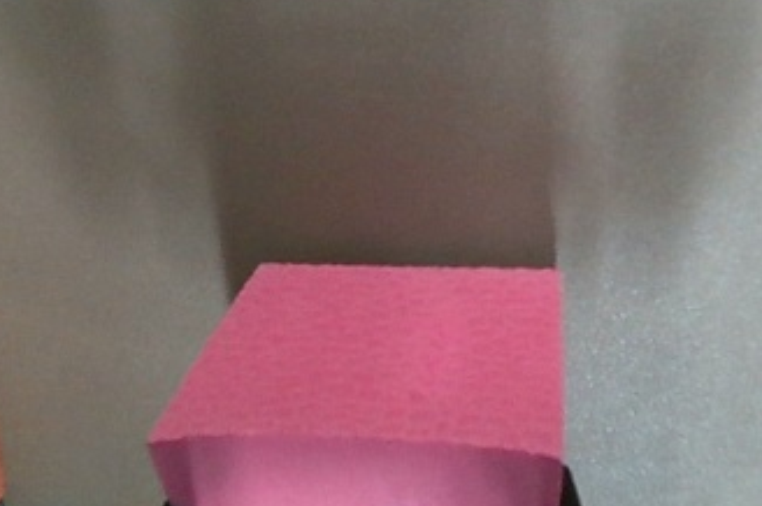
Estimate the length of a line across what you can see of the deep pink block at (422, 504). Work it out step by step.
Real span: about 5.6 cm
Edge pixels: (175, 504), (556, 504)
Apparent span = 556 - 175 = 381 px
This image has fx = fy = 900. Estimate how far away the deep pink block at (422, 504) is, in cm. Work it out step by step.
Depth = focal length * real span / apparent span = 900 * 5.6 / 381 = 13.2 cm
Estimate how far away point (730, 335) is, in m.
0.183
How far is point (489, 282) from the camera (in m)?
0.169
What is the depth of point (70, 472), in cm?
21.6
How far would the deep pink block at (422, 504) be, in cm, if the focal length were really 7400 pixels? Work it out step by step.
Depth = focal length * real span / apparent span = 7400 * 5.6 / 381 = 108.8 cm
